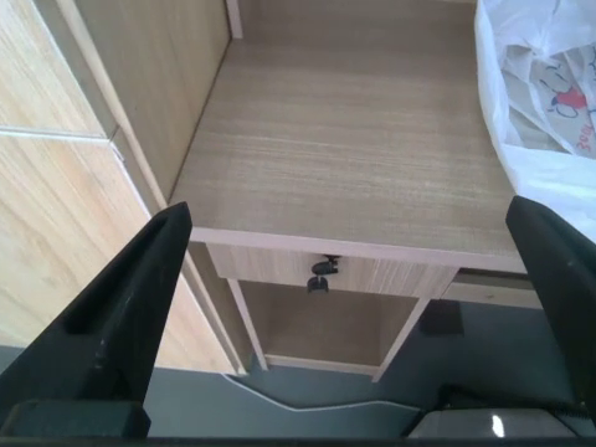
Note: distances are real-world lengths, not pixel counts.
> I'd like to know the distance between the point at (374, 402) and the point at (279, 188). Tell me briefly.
About 29.7 inches, straight-line.
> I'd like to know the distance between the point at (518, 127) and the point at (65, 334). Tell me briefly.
About 21.1 inches, straight-line.
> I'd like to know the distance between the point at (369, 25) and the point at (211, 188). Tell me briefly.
About 15.1 inches, straight-line.
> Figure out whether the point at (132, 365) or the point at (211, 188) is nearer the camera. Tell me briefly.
Looks like the point at (132, 365).
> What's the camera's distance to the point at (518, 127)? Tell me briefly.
19.4 inches from the camera.
